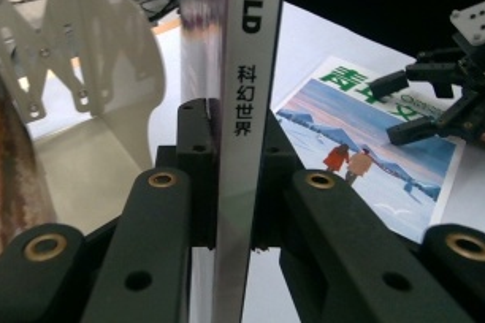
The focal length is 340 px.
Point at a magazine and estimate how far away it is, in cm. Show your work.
Position in the image: (332, 116)
Endpoints: (303, 82), (449, 191)
Apparent size = √((449 - 303)² + (191 - 82)²) = 182 px
Actual size ≈ 19.2 cm
Depth = focal length · actual size / apparent size = 340 · 19.2 / 182 = 35.9 cm
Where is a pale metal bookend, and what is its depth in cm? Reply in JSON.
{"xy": [94, 45], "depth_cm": 30.8}
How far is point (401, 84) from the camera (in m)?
0.403
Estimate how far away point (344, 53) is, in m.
0.520
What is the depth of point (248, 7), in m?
0.059
